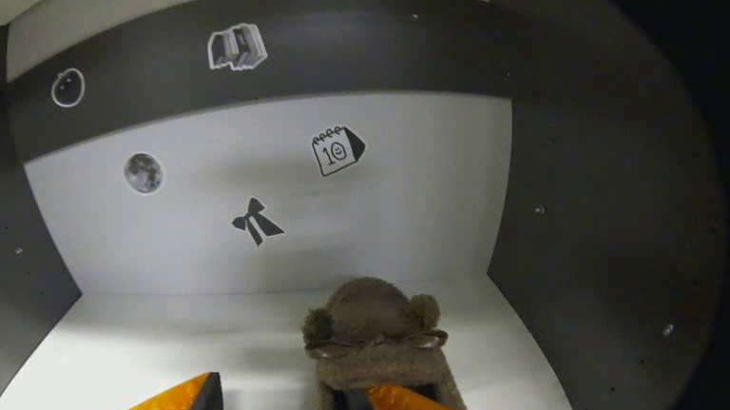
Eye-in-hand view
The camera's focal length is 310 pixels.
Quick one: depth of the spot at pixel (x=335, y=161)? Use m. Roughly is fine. Depth: 0.25 meters.
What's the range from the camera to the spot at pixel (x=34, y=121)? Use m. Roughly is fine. It's about 0.16 meters away.
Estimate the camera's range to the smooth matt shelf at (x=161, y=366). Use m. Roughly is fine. The camera is 0.18 meters from the smooth matt shelf at (x=161, y=366).
